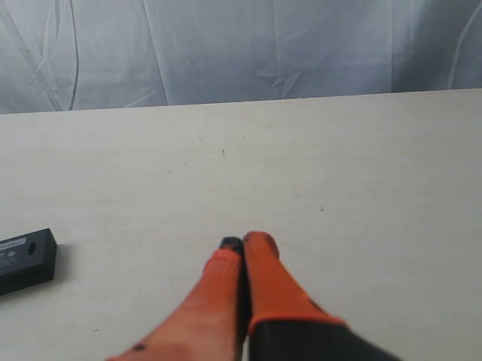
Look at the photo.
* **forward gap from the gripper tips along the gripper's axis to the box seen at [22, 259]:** 20 centimetres
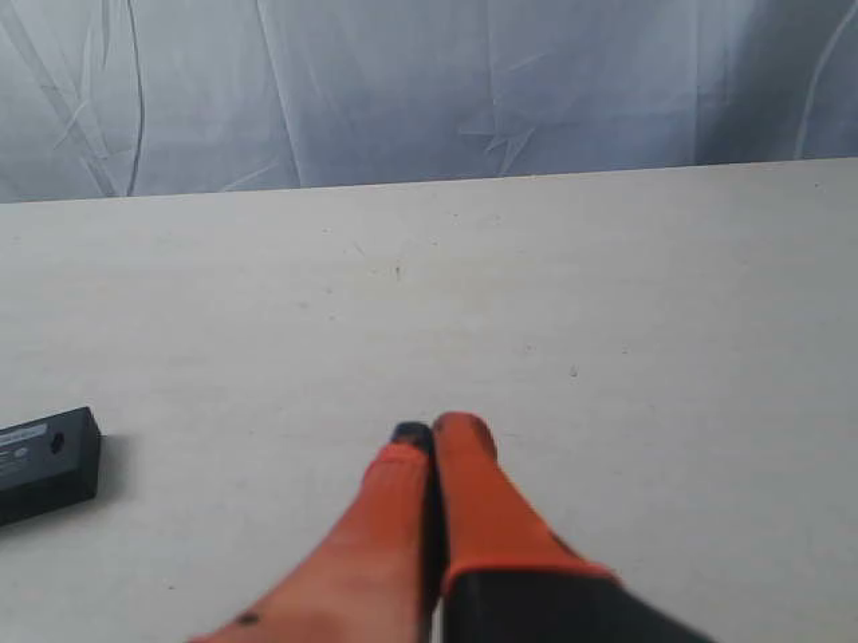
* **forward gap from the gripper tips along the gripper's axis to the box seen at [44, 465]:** 20 centimetres
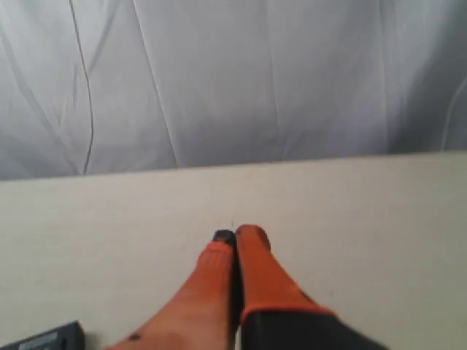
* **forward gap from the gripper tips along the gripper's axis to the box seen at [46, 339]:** 19 centimetres
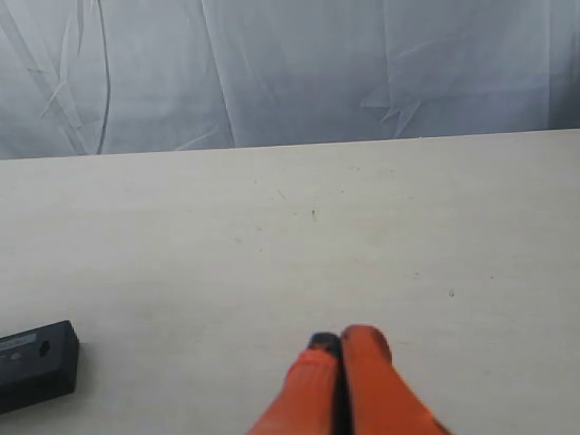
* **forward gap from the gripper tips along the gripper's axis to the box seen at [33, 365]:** 20 centimetres
